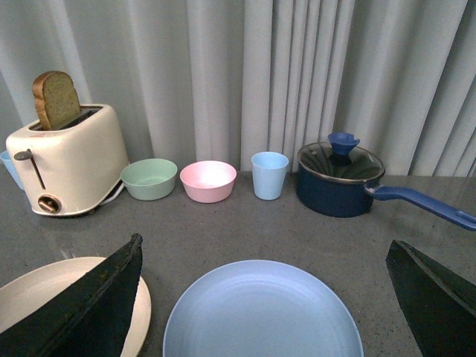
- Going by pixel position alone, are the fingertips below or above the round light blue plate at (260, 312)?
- Above
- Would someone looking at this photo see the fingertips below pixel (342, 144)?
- Yes
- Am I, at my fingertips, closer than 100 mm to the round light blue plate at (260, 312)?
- No
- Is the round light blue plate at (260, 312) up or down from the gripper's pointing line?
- Down
